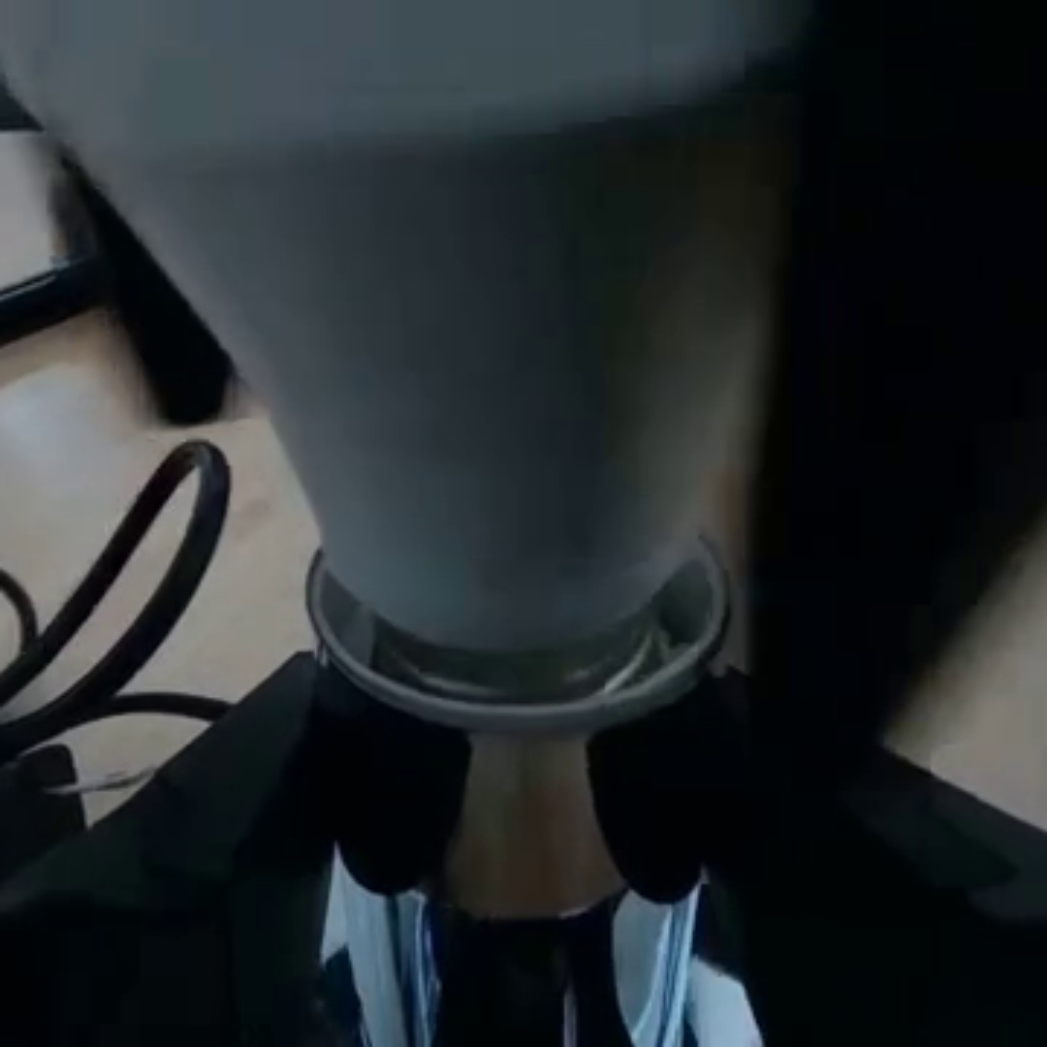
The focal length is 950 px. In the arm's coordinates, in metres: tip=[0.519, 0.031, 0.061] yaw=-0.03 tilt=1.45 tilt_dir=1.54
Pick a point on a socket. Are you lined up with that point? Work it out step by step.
Socket: at (492, 873)
Going straight down, the gripper lands at: (508, 1012)
Error right in the image ≈ -0.004 m
Error up in the image ≈ -0.026 m, ignoring height (the point only appears above the landing spot because of the viewpoint)
Image right, in the arm's axes = (cos(yaw), sin(yaw)) = (cos(-0.03), sin(-0.03)) = (1.000, -0.030)
Image up, in the arm's axes = (-sin(yaw), cos(yaw)) = (0.030, 1.000)
Move = error right × image right + error up × image up = -0.004 × (1.000, -0.030) + (-0.026) × (0.030, 1.000) = (-0.005, -0.026) m
Target = tip + move = (0.519, 0.031) + (-0.005, -0.026) = (0.514, 0.005) m
Length of the move = √((-0.005)² + (-0.026)²) = 0.026 m
Lined up (within 0.02 m)? 0.026 ≥ 0.02, so no
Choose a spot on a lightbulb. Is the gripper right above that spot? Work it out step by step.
Lightbulb: at (446, 321)
Going straight down, the gripper lands at: (508, 1012)
Error right in the image ≈ -0.008 m
Error up in the image ≈ -0.038 m, ignoring height (the point only appears above the landing spot because of the viewpoint)
Image right, in the arm's axes = (cos(yaw), sin(yaw)) = (cos(-0.03), sin(-0.03)) = (1.000, -0.030)
Image up, in the arm's axes = (-sin(yaw), cos(yaw)) = (0.030, 1.000)
Move = error right × image right + error up × image up = -0.008 × (1.000, -0.030) + (-0.038) × (0.030, 1.000) = (-0.009, -0.038) m
Target = tip + move = (0.519, 0.031) + (-0.009, -0.038) = (0.510, -0.007) m
Length of the move = √((-0.009)² + (-0.038)²) = 0.039 m
Lined up (within 0.02 m)? 0.039 ≥ 0.02, so no
